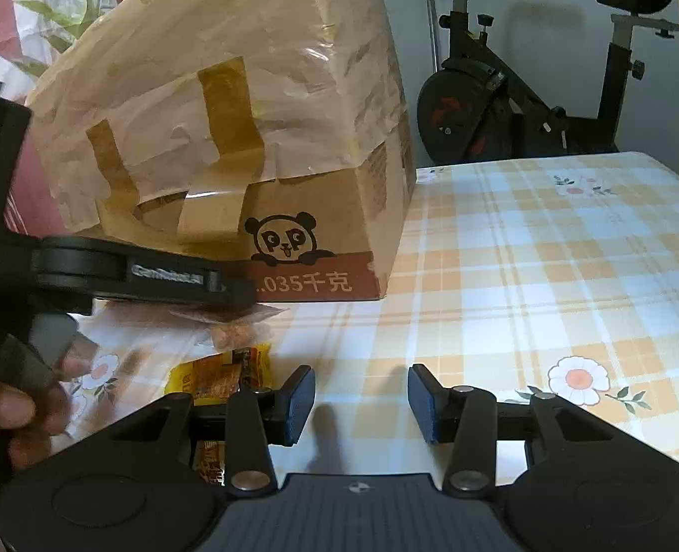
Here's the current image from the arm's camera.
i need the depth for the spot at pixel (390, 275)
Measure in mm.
Approximately 243mm.
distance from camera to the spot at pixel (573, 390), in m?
Approximately 0.133m.
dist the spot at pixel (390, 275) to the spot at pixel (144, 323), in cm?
Approximately 19.8cm.
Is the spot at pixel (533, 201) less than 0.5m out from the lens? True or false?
True.
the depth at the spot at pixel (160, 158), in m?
Approximately 0.200m.
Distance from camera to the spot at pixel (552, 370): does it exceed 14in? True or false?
False.
